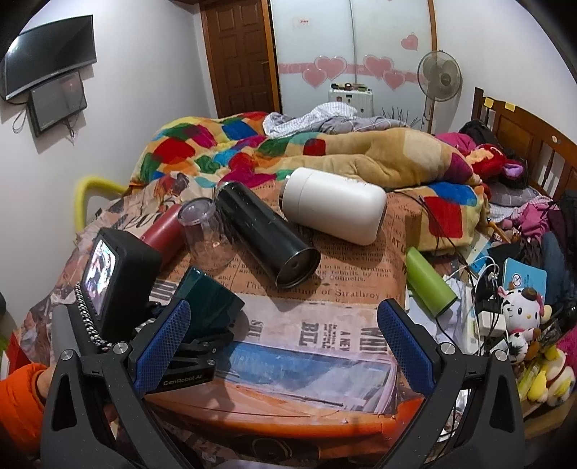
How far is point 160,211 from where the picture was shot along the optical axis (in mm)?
555

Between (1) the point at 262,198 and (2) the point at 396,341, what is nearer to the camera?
(2) the point at 396,341

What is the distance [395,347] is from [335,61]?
215.4 centimetres

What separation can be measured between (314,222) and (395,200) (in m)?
0.307

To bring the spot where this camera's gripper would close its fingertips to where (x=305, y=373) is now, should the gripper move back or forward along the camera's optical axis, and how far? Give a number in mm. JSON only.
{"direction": "forward", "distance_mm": 65}

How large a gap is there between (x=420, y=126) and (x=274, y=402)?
2284mm

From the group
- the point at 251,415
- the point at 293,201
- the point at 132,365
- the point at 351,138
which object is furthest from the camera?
the point at 351,138

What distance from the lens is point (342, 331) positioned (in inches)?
8.76

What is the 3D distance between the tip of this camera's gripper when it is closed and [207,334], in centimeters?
11.6

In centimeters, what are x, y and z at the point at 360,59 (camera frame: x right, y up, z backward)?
(68.9, 156.6, -139.0)

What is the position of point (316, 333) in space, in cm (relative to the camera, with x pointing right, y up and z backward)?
(3.8, -10.3, -22.5)

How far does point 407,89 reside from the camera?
1.450 m

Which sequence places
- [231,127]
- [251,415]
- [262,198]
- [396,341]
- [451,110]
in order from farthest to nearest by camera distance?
[451,110] → [231,127] → [262,198] → [251,415] → [396,341]

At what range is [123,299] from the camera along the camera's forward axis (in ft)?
0.340

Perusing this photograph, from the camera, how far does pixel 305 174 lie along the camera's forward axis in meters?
0.293

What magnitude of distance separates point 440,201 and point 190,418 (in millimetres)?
644

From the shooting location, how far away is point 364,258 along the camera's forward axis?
0.284 m

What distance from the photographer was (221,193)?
0.332 meters

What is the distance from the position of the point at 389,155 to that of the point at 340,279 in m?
0.458

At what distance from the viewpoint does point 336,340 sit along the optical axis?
21.6 centimetres

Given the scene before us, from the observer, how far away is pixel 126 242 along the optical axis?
0.119 meters

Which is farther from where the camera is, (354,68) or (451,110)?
(354,68)

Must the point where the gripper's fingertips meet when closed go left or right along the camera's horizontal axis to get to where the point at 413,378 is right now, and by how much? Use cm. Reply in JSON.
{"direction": "right", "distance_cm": 5.6}

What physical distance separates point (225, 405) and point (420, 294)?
0.399m

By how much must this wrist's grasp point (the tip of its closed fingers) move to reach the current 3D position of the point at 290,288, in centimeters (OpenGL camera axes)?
(1.1, -2.4, -13.9)

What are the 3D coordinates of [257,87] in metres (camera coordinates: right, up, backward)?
(-0.285, 1.805, -2.204)

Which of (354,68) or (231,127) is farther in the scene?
(354,68)
